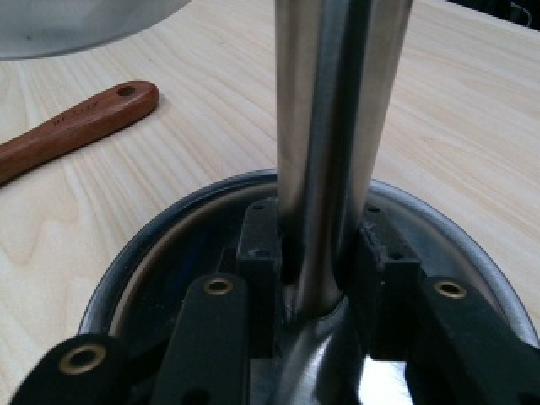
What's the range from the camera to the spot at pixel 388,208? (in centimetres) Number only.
14.3

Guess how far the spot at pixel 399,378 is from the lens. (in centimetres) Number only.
8.5

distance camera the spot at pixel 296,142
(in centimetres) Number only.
6.1

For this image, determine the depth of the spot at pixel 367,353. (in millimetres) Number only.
76

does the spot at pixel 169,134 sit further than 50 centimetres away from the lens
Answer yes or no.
No

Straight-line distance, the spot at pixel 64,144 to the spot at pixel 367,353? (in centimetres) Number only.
17.1

